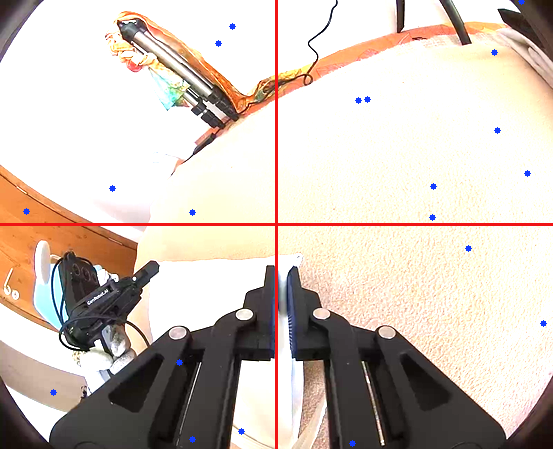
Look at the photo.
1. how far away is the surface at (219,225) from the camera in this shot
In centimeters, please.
23.7 cm.
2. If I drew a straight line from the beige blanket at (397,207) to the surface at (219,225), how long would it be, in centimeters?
18.5 cm.
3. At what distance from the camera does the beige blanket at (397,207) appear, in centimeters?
11.9 cm.
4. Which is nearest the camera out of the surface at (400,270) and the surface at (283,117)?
The surface at (400,270).
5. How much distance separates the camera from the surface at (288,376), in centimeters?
9.3 cm.
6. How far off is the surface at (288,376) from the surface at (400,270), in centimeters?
8.7 cm.
